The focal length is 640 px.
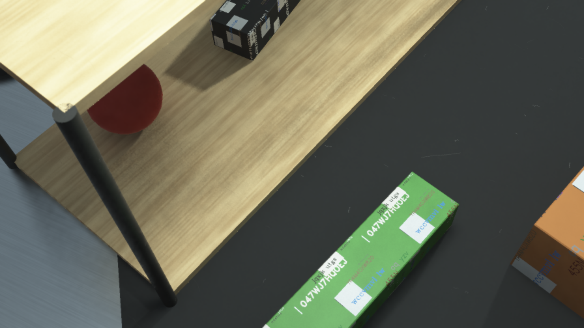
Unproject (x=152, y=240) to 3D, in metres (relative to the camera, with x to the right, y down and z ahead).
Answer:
(-0.119, 0.065, 0.542)

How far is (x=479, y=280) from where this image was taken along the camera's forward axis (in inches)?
20.50

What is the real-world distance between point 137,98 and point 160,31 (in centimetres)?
23.5

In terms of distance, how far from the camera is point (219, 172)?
0.576 metres

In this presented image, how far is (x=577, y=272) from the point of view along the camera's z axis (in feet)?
1.530

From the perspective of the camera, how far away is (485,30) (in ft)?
2.193

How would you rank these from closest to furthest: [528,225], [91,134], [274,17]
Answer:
[528,225] → [91,134] → [274,17]

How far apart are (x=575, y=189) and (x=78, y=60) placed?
0.367m

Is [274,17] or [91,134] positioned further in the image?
[274,17]

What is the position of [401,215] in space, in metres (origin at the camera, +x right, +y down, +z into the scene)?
(0.088, 0.041, 0.511)

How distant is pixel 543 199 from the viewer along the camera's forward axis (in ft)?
1.833

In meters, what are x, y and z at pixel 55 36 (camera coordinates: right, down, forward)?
(-0.124, -0.067, 0.333)

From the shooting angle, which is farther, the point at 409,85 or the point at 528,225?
the point at 409,85

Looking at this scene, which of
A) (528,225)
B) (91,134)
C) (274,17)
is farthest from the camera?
(274,17)

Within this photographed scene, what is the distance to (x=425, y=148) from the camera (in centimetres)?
59.2

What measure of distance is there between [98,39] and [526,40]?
48.0 centimetres

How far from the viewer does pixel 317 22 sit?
672 mm

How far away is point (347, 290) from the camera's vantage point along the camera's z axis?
0.479 metres

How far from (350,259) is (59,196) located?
10.59 inches

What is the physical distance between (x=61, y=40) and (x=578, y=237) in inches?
14.59

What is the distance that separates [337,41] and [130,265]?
30.5 cm

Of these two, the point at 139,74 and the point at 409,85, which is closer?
the point at 139,74

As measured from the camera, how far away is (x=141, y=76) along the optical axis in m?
0.564
